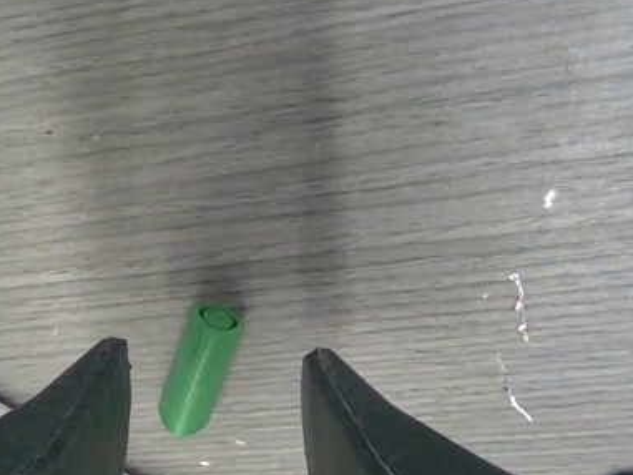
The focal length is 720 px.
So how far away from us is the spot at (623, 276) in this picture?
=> about 0.16 m
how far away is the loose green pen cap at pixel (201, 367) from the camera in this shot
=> about 0.16 m
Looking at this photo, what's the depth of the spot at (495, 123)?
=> about 0.14 m
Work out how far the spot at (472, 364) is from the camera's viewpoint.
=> about 0.16 m
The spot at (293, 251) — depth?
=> about 0.16 m
